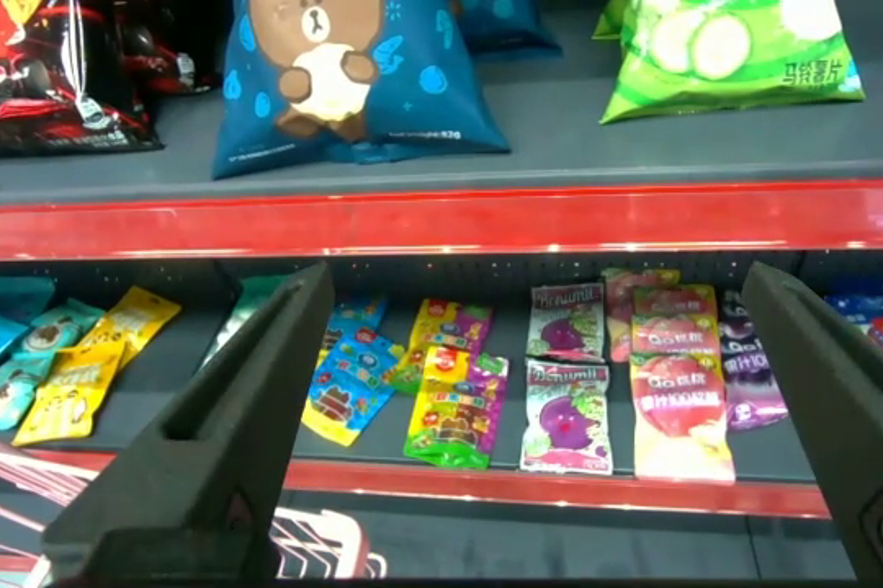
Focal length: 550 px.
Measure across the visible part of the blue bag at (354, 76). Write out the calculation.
Real size: about 16.6 cm
Edges: (225, 89), (471, 66)
Size in pixels = sqrt((471 - 225)^2 + (89 - 66)^2) = 247 px
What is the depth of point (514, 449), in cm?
65.2
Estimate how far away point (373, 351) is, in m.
0.76
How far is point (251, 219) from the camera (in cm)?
37.2
